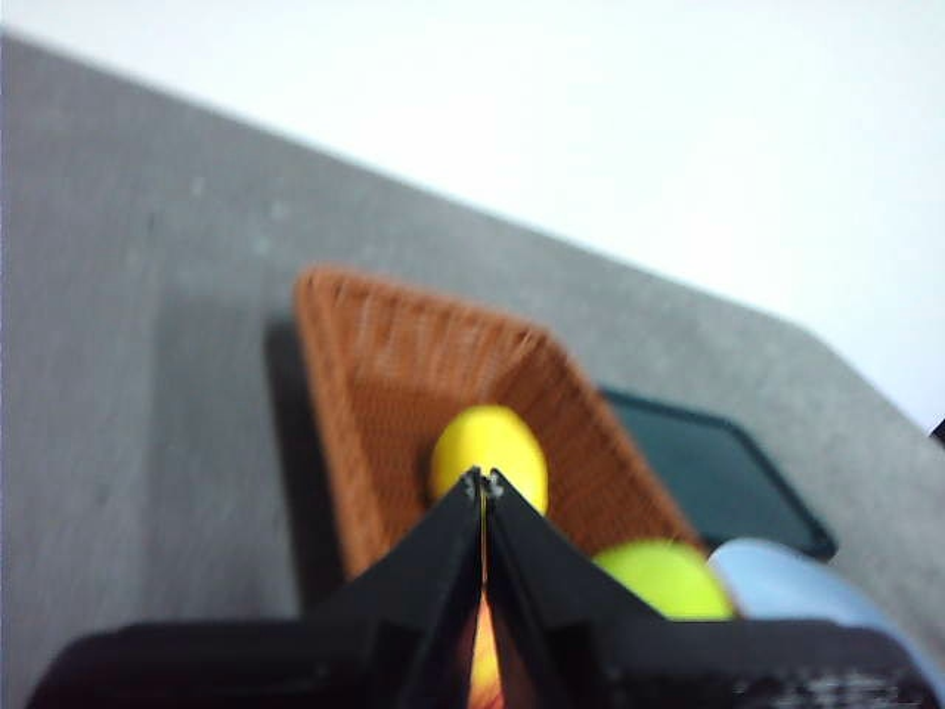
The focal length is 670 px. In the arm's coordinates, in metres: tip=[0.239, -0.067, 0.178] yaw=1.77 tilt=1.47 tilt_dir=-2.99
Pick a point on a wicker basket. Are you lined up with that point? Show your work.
Wicker basket: pixel (387, 370)
Spot straight below the gripper: below the picture
Gap right in the picture ≈ -0.005 m
Gap up in the picture ≈ 0.268 m
Picture right, in the arm's axes = (cos(yaw), sin(yaw)) = (cos(1.77), sin(1.77)) = (-0.198, 0.980)
Picture up, in the arm's axes = (-sin(yaw), cos(yaw)) = (-0.980, -0.198)
Move = gap right × picture right + gap up × picture up = -0.005 × (-0.198, 0.980) + 0.268 × (-0.980, -0.198) = (-0.262, -0.058) m
Goal = tip + move = (0.239, -0.067) + (-0.262, -0.058) = (-0.023, -0.125) m
Distance to move = √((-0.262)² + (-0.058)²) = 0.268 m
Lined up (within 0.02 m)? 0.268 ≥ 0.02, so no
